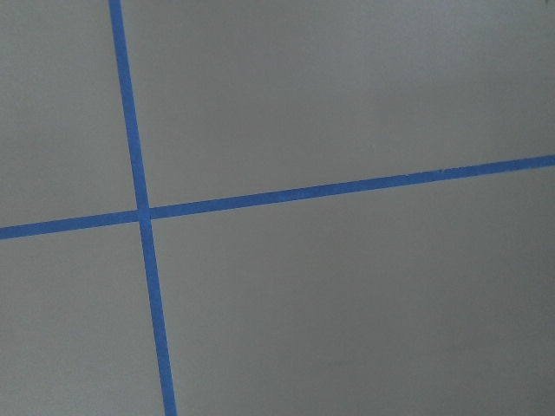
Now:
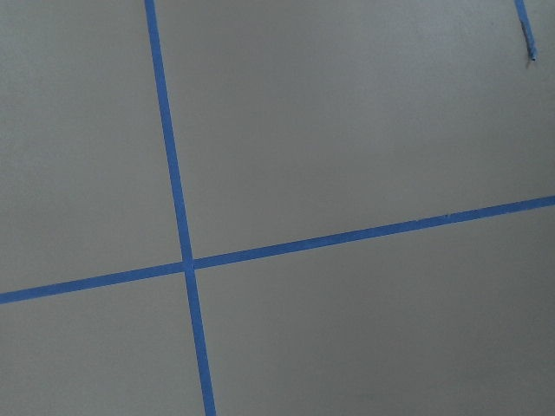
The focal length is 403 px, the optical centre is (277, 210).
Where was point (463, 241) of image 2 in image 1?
[456, 200]
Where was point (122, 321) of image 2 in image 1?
[67, 274]
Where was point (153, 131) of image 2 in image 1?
[105, 55]
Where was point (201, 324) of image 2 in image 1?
[157, 281]
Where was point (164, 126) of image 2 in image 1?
[117, 49]
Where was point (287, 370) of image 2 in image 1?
[252, 333]
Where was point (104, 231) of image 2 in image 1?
[46, 172]
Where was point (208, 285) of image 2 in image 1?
[166, 238]
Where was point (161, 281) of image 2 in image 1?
[112, 231]
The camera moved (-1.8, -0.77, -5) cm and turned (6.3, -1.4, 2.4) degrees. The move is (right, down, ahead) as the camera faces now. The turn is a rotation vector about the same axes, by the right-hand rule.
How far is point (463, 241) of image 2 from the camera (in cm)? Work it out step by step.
Same point in image 1: (456, 200)
Lens distortion: small
Without the rotation = (456, 200) rotated by (-6.3, 1.4, -2.4) degrees = (469, 237)
Disparity in x = 469 − 463 = 6 px, too small to triangulate
Depth by eye ≈ 41.3 cm
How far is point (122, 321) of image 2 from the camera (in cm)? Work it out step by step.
Same point in image 1: (67, 274)
Lens distortion: small
Without the rotation = (67, 274) rotated by (-6.3, 1.4, -2.4) degrees = (78, 328)
Disparity in x = 78 − 122 = -44 px
Pixels from centre = 78 − 277 = -199 px
Depth = (focal length × move right − pixels from centre × move ahead) / disparity = (403 × (-1.8) − (-199) × (-5)) / (-44) = (-725.4 − 995) / (-44) = -1720.4 / (-44) = 39.1 cm
